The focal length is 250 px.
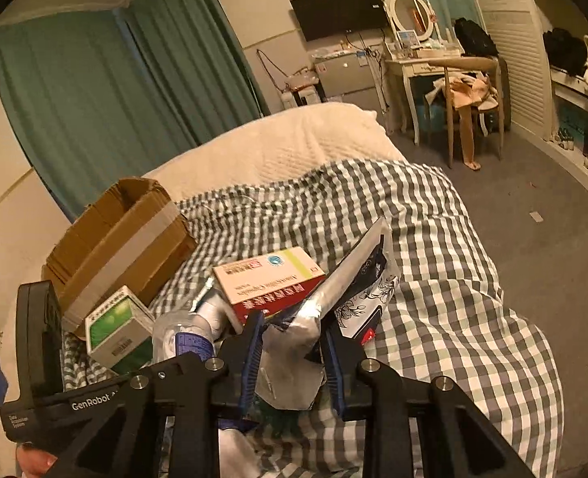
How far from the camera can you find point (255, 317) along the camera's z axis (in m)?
0.104

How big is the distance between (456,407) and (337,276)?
89mm

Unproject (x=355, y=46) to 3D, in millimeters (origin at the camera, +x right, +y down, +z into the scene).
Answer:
(516, -1626, 1606)

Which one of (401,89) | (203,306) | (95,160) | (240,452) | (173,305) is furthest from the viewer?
(401,89)

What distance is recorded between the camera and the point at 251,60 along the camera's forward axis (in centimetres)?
179.5

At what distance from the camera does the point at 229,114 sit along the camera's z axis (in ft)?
7.175

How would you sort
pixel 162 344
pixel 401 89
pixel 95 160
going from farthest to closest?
1. pixel 401 89
2. pixel 95 160
3. pixel 162 344

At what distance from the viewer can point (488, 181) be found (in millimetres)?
1163

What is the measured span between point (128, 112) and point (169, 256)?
6.467ft

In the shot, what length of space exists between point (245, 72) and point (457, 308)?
94.38 inches

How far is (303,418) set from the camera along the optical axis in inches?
6.09

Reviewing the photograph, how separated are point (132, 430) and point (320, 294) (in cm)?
9.5

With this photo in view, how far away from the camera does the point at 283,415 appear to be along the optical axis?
16.7 centimetres

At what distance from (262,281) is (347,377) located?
0.550ft

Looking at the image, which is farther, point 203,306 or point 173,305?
point 173,305

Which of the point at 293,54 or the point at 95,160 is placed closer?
the point at 95,160

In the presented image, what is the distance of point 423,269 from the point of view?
234mm

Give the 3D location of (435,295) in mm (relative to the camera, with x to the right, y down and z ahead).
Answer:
(129, 50, 198)

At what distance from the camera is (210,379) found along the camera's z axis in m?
0.064

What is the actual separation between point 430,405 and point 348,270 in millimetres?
87

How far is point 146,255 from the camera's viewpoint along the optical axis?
1.120 feet

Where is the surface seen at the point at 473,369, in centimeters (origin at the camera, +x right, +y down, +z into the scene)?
(12.7, 8.9, 12.4)

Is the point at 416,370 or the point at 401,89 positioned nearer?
the point at 416,370
